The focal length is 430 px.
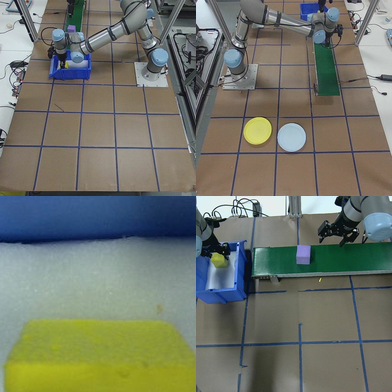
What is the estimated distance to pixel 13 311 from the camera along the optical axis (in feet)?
0.618

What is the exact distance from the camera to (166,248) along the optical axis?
0.186 metres

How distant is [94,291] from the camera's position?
18.8 cm

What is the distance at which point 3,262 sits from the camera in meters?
0.186

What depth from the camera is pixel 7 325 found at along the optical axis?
189 millimetres

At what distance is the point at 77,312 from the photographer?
18.9cm

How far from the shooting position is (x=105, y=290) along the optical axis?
0.617 feet

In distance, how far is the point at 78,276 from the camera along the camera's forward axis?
0.614ft
